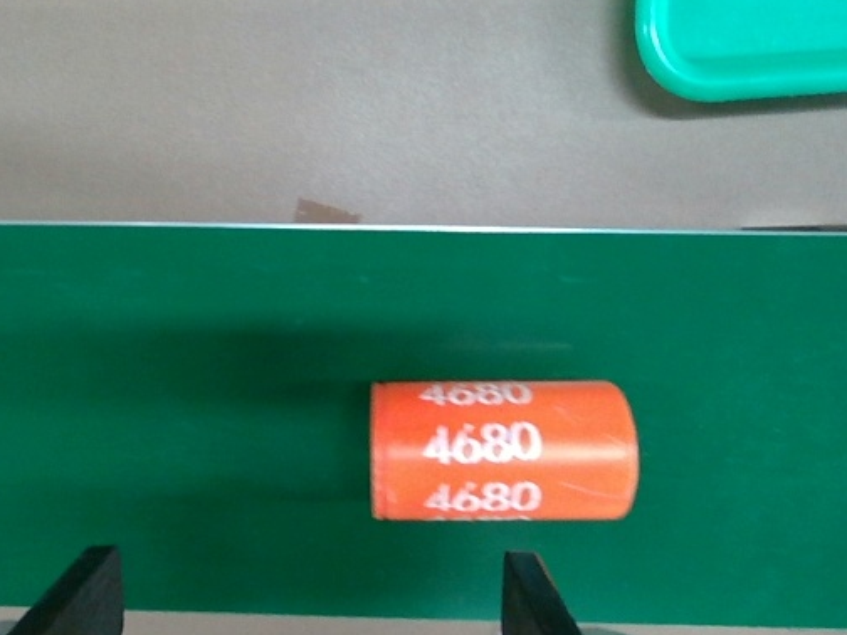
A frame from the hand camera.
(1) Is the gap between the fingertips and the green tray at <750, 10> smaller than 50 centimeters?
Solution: yes
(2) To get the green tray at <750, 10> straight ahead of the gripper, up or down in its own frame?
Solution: up
